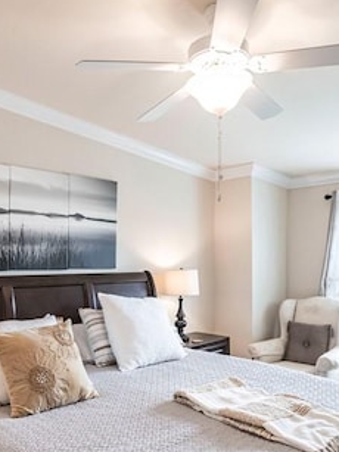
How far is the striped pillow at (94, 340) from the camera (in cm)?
281.7
